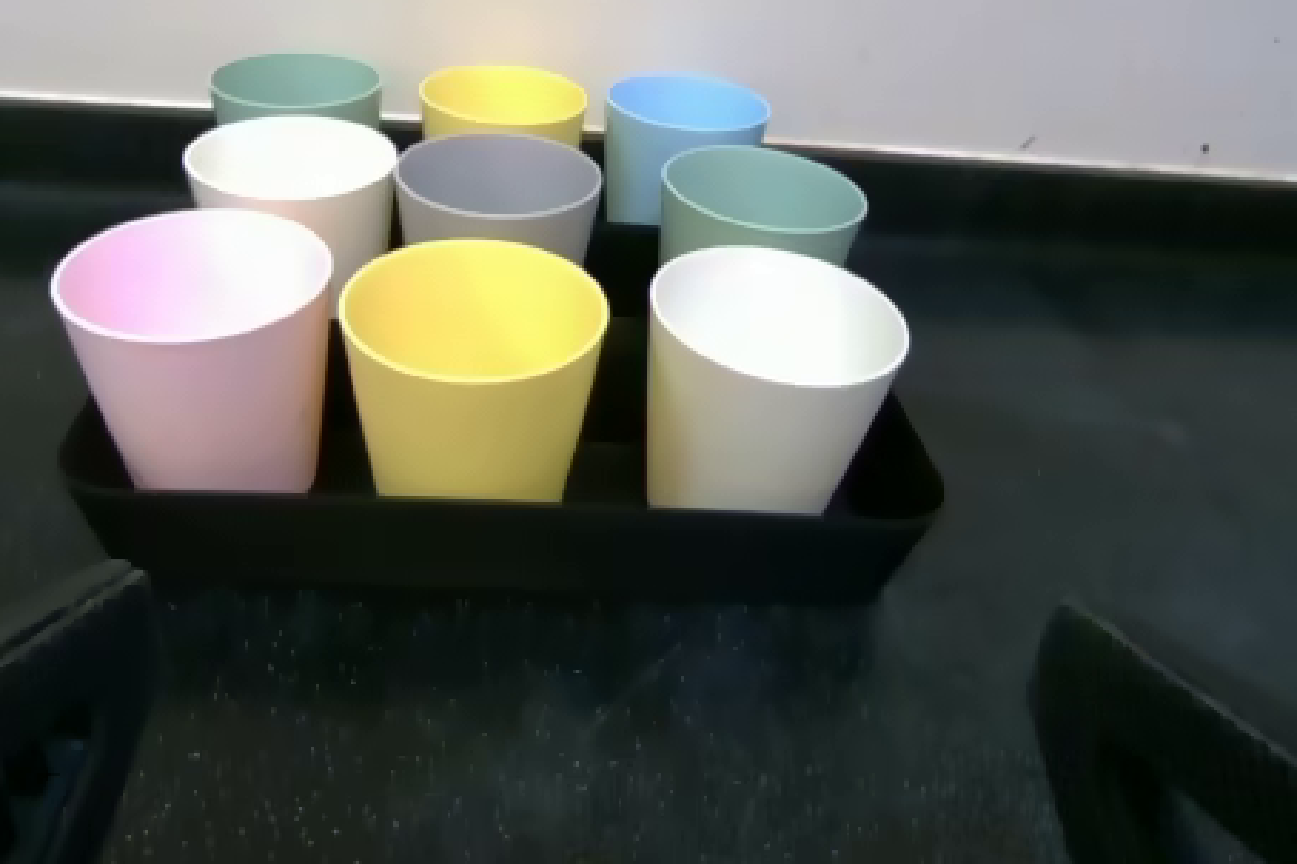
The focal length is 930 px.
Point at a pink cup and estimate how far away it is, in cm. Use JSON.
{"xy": [192, 343], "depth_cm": 24.1}
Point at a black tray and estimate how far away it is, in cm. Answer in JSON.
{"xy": [508, 546], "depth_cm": 28.1}
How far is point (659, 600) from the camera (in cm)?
30.1
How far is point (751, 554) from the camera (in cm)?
28.7
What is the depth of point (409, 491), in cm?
28.3
